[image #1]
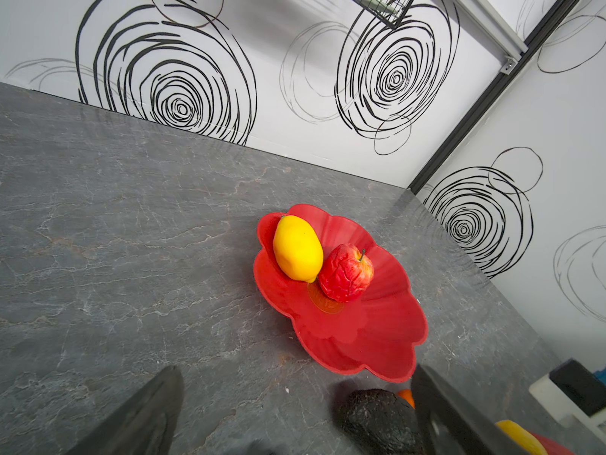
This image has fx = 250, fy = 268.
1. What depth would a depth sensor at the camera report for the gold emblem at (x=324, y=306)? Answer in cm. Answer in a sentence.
In camera coordinates, the gold emblem at (x=324, y=306) has a depth of 35.1 cm.
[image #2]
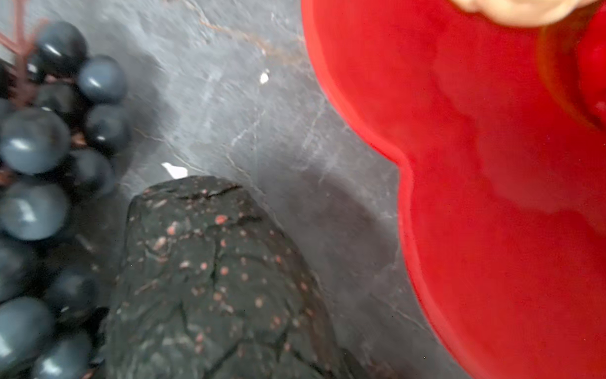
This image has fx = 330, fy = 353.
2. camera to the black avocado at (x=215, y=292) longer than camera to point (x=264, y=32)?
No.
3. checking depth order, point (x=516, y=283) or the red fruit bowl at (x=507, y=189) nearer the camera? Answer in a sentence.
Looking at point (x=516, y=283) and the red fruit bowl at (x=507, y=189), the camera sits closer to point (x=516, y=283).
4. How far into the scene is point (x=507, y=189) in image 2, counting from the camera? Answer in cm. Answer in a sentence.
The scene depth at point (x=507, y=189) in image 2 is 15.1 cm.
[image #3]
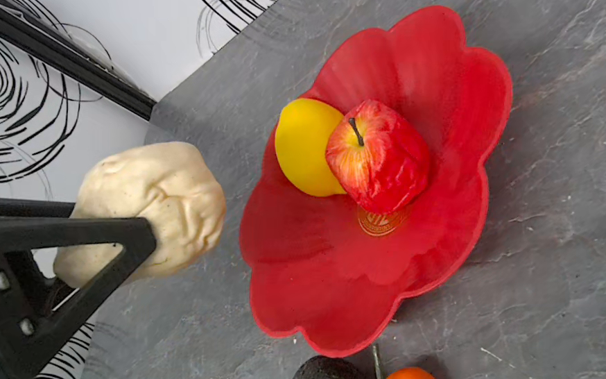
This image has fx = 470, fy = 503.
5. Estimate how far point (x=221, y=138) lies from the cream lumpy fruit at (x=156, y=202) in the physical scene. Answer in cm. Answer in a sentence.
The cream lumpy fruit at (x=156, y=202) and point (x=221, y=138) are 42.7 cm apart.
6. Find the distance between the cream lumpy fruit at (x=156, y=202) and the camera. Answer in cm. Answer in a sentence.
Looking through the camera, the cream lumpy fruit at (x=156, y=202) is about 24.4 cm away.
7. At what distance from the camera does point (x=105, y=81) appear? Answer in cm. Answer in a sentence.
Relative to the camera, point (x=105, y=81) sits at a depth of 94.4 cm.
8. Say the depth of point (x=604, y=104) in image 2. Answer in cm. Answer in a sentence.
Relative to the camera, point (x=604, y=104) in image 2 sits at a depth of 13.4 cm.
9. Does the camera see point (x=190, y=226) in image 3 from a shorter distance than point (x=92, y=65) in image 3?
Yes.
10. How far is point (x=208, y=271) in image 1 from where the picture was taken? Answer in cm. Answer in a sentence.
The distance between the lens and point (x=208, y=271) in image 1 is 30.8 cm.
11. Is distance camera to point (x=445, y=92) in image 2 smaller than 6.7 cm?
No.
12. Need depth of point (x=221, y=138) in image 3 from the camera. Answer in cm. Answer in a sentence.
Relative to the camera, point (x=221, y=138) in image 3 sits at a depth of 66.4 cm.
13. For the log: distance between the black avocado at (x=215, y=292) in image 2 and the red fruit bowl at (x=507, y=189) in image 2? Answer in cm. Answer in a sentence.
The real-world distance between the black avocado at (x=215, y=292) in image 2 and the red fruit bowl at (x=507, y=189) in image 2 is approximately 12.8 cm.
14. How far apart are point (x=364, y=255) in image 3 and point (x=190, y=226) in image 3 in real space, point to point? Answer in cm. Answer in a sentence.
The distance from point (x=364, y=255) in image 3 to point (x=190, y=226) in image 3 is 16.6 cm.
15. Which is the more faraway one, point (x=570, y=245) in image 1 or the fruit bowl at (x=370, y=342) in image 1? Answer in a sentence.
Looking at point (x=570, y=245) in image 1 and the fruit bowl at (x=370, y=342) in image 1, the one further back is point (x=570, y=245) in image 1.
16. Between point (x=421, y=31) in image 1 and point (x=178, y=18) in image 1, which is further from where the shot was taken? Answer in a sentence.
Depth comparison of point (x=178, y=18) in image 1 and point (x=421, y=31) in image 1: the farther is point (x=421, y=31) in image 1.
